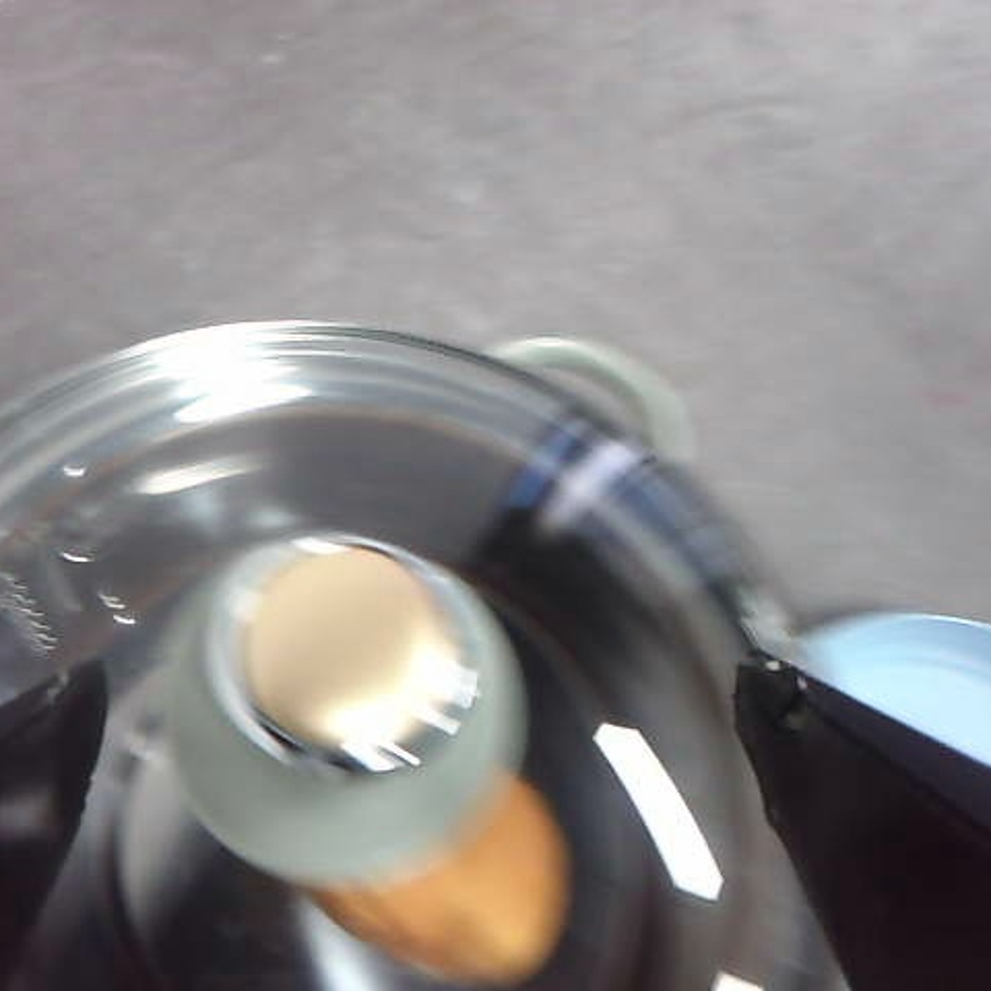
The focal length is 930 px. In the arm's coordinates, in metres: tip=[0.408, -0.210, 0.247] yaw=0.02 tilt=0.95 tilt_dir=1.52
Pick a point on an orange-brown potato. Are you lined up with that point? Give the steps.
Orange-brown potato: pixel (461, 907)
Where the gripper would land, going straight down: (399, 813)
Gap right in the image ≈ 0.020 m
Gap up in the image ≈ -0.005 m
Image right, in the arm's axes = (cos(yaw), sin(yaw)) = (cos(0.02), sin(0.02)) = (1.000, 0.020)
Image up, in the arm's axes = (-sin(yaw), cos(yaw)) = (-0.020, 1.000)
Move = gap right × image right + gap up × image up = 0.020 × (1.000, 0.020) + (-0.005) × (-0.020, 1.000) = (0.020, -0.005) m
Target = tip + move = (0.408, -0.210) + (0.020, -0.005) = (0.428, -0.215) m
Distance to move = √(0.020² + (-0.005)²) = 0.021 m
Lined up (within 0.02 m)? 0.021 ≥ 0.02, so no
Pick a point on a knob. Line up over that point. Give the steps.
Knob: pixel (352, 694)
Where the gripper would land, going straight down: (399, 813)
Gap right in the image ≈ -0.010 m
Gap up in the image ≈ 0.014 m
Image right, in the arm's axes = (cos(yaw), sin(yaw)) = (cos(0.02), sin(0.02)) = (1.000, 0.020)
Image up, in the arm's axes = (-sin(yaw), cos(yaw)) = (-0.020, 1.000)
Move = gap right × image right + gap up × image up = -0.010 × (1.000, 0.020) + 0.014 × (-0.020, 1.000) = (-0.010, 0.014) m
Target = tip + move = (0.408, -0.210) + (-0.010, 0.014) = (0.398, -0.196) m
Distance to move = √((-0.010)² + 0.014²) = 0.017 m
Lined up before moving (within 0.02 m)? 0.017 < 0.02, so yes
